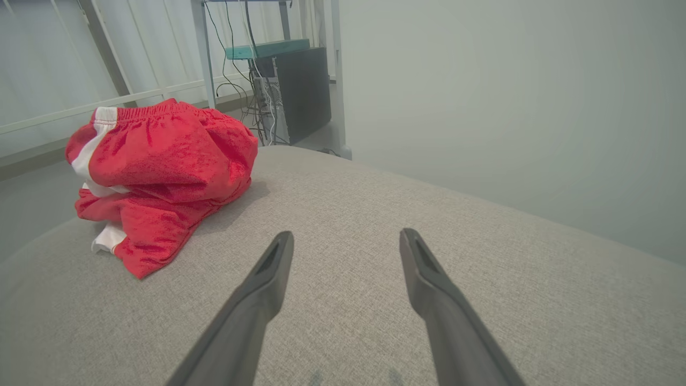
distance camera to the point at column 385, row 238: 26.4 centimetres.
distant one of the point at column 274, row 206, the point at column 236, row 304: The point at column 274, row 206.
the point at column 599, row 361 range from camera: 15.7 centimetres.
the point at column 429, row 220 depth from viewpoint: 29.2 centimetres.
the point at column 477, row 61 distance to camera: 49.9 centimetres.
